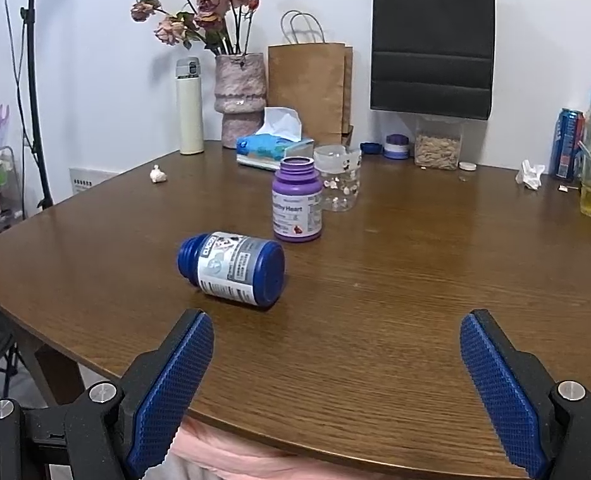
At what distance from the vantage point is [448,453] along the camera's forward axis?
21.2 centimetres

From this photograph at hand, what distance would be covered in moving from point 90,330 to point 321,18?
83.1 cm

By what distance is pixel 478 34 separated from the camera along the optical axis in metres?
0.605

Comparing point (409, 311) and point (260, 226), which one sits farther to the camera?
point (260, 226)

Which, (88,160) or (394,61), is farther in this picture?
(88,160)

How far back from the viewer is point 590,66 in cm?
62.4

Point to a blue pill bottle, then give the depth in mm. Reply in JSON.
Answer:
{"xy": [233, 268], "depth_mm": 343}

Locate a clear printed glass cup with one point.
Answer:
[337,178]

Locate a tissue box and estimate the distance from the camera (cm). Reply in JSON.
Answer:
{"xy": [274, 147], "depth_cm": 74.8}

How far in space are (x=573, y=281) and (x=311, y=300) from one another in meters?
0.312

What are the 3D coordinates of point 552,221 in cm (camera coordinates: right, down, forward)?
(41.6, -2.3, 53.2)

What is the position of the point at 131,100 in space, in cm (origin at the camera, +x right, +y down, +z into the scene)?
(-55.2, -44.4, 114.0)

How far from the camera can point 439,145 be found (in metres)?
0.768

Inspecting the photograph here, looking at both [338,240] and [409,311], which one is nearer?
[409,311]

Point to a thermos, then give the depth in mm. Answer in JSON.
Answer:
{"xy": [190, 107], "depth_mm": 864}

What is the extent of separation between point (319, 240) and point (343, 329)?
0.581 feet

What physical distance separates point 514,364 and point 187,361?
0.082 m

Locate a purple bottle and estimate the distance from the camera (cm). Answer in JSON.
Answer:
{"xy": [298, 200], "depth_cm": 46.2}

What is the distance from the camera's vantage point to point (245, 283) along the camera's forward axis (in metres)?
0.340

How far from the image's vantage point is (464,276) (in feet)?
1.329

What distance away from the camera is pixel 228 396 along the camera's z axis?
10.58 inches

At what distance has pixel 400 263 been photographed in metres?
0.440

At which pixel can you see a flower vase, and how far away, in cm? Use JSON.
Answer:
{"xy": [240, 90], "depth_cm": 87.0}
